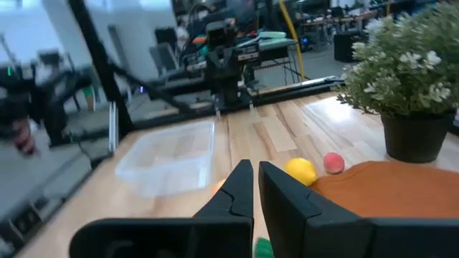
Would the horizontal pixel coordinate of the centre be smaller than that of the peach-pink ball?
yes

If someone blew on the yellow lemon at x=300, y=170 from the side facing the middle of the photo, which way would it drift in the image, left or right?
right

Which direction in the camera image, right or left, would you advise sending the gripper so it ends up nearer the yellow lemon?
right

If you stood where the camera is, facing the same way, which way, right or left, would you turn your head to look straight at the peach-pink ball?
right

